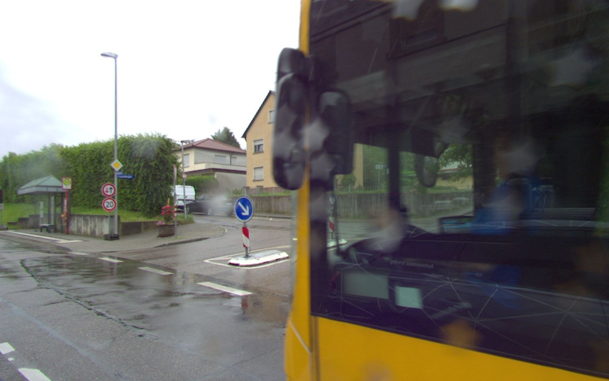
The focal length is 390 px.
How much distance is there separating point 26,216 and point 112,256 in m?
22.3

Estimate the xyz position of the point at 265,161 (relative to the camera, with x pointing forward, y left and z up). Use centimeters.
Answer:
(3886, 376, 279)

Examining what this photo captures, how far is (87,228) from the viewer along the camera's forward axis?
19.5 meters

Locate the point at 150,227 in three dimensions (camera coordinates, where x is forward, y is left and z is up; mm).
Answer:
(19125, 7445, -1733)

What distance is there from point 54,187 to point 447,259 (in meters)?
21.4

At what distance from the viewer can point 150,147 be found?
1956cm

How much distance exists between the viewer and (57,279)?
8199mm

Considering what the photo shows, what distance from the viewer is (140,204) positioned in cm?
1988

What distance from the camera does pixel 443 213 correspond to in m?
22.8

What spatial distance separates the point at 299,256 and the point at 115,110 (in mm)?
12538

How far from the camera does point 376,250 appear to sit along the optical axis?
10616 mm

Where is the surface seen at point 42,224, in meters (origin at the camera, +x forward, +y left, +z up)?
(27.06, 17.79, -2.26)

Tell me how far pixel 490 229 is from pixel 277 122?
2623 centimetres

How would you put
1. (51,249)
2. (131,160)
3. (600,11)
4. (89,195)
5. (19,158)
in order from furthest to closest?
(19,158)
(89,195)
(131,160)
(51,249)
(600,11)

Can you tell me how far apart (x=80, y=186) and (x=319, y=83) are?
2904 centimetres

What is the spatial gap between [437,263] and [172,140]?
16545 mm

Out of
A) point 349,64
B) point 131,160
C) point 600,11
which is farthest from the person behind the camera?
point 131,160

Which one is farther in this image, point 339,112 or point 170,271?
point 170,271

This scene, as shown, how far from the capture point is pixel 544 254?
7662mm

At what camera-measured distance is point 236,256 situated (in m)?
10.9

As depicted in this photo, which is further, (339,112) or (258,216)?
(258,216)

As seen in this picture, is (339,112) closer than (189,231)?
Yes

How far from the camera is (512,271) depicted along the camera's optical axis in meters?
7.38
